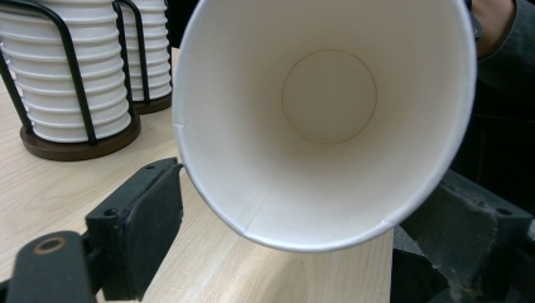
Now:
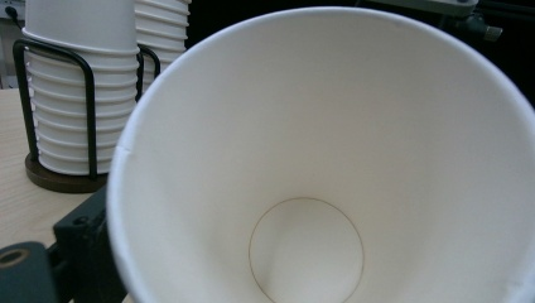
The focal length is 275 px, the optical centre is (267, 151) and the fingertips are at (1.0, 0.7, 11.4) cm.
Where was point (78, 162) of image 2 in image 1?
[75, 128]
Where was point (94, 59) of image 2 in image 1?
[66, 11]
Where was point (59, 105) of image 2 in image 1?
[40, 68]
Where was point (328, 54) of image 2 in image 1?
out of view
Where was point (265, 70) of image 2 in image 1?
out of view
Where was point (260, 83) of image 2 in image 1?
out of view
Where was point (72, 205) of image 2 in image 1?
[79, 172]
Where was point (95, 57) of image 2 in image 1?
[66, 8]
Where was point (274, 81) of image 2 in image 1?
out of view
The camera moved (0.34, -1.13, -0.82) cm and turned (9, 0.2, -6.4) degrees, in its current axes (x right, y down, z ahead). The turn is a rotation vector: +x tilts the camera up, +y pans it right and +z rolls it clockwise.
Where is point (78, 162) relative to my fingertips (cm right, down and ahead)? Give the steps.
In image 1: (75, 128)
Lens distortion: small
Without the rotation = (75, 128) rotated by (-9, -0.2, 6.4) degrees = (76, 150)
Shift in y = 150 - 162 = -12 px
Pixels from centre = 150 - 151 = -1 px
Depth = (focal length * move down - pixels from centre * move ahead) / shift = (275 * (-1.13) - (-1) * (-0.82)) / (-12) = (-310.75 - 0.82) / (-12) = -311.57 / (-12) = 26.0 cm
Right of the camera = (x - centre x) * depth / focal length = (78 - 267) * 26.0 / 275 = -17.9 cm
Down from the camera = (y - centre y) * depth / focal length = (162 - 151) * 26.0 / 275 = 1.0 cm
Offset = (right, down, depth) - fingertips = (-17.9, 1.0, 26.0) - (1.0, 0.7, 11.4) = (-18.9, 0.3, 14.6) cm
Is that point where the fingertips would close? no
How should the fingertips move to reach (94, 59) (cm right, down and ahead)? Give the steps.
In image 1: (66, 11)
Lens distortion: small
Without the rotation = (66, 11) rotated by (-9, -0.2, 6.4) degrees = (92, 42)
Shift in y = 42 - 59 = -17 px
Pixels from centre = 42 - 151 = -109 px
Depth = (focal length * move down - pixels from centre * move ahead) / shift = (275 * (-1.13) - (-109) * (-0.82)) / (-17) = (-310.75 - 89.38) / (-17) = -400.13 / (-17) = 23.5 cm
Right of the camera: about -15.0 cm
Down from the camera: about -7.9 cm
Offset = (right, down, depth) - fingertips = (-15.0, -7.9, 23.5) - (1.0, 0.7, 11.4) = (-16.0, -8.6, 12.1) cm
Is that point where the fingertips would close? no
